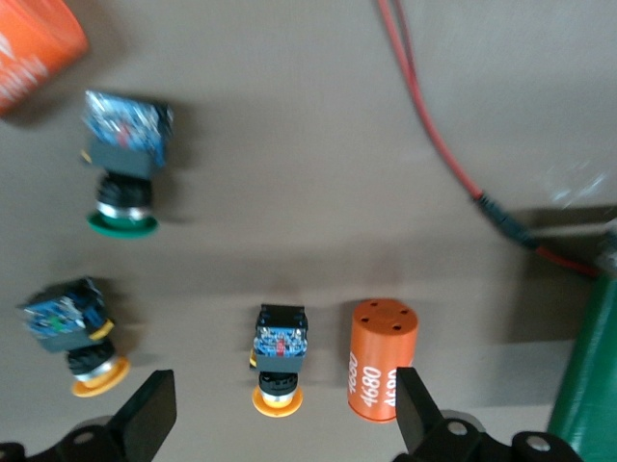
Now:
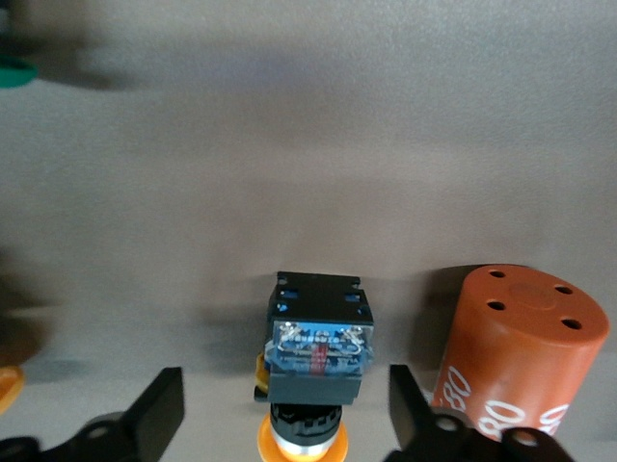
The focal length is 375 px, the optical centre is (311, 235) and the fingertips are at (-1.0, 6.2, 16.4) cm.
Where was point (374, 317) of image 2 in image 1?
[309, 326]
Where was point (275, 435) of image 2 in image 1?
[261, 391]
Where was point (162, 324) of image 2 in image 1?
[201, 333]
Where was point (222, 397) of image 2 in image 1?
[232, 375]
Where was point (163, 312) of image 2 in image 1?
[202, 326]
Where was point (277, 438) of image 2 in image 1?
[261, 392]
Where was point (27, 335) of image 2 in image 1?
[131, 339]
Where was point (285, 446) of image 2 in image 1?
[266, 396]
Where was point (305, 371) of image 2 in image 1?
[274, 353]
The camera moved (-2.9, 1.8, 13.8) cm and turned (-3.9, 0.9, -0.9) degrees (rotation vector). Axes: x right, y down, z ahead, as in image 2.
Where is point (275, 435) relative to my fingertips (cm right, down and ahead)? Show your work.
In image 1: (261, 391)
Lens distortion: small
With the camera's turn undone = (261, 391) rotated by (3.9, -0.9, 0.9) degrees = (254, 361)
Shift in y = 361 - 435 = -74 px
Pixels from centre = 361 - 235 = 126 px
Depth = (focal length × move down - pixels from centre × move ahead) / shift = (375 × 1.8 - 126 × 13.8) / (-74) = (675 - 1738.8) / (-74) = -1063.8 / (-74) = 14.4 cm
Right of the camera = (x - centre x) × depth / focal length = (275 - 311) × 14.4 / 375 = -1.4 cm
Down from the camera = (y - centre y) × depth / focal length = (435 - 235) × 14.4 / 375 = 7.7 cm
From the fingertips = (right, down, depth) - fingertips = (-1.4, 7.7, 14.4) - (-1.0, 6.2, 16.4) = (-0.4, 1.5, -2.0) cm
Between the fingers? maybe
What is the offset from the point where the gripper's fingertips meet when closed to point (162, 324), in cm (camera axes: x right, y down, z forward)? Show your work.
In image 1: (201, 333)
Lens distortion: small
With the camera's turn undone = (201, 333) rotated by (3.9, -0.9, 0.9) degrees = (195, 305)
Shift in x = 195 - 162 = 33 px
Pixels from centre = 195 - 311 = -116 px
Depth = (focal length × move right - pixels from centre × move ahead) / shift = (375 × (-2.9) - (-116) × 13.8) / 33 = (-1087.5 - (-1600.8)) / 33 = 513.3 / 33 = 15.6 cm
Right of the camera = (x - centre x) × depth / focal length = (162 - 311) × 15.6 / 375 = -6.2 cm
Down from the camera = (y - centre y) × depth / focal length = (324 - 235) × 15.6 / 375 = 3.7 cm
From the fingertips = (right, down, depth) - fingertips = (-6.2, 3.7, 15.6) - (-1.0, 6.2, 16.4) = (-5.2, -2.5, -0.8) cm
Between the fingers? no
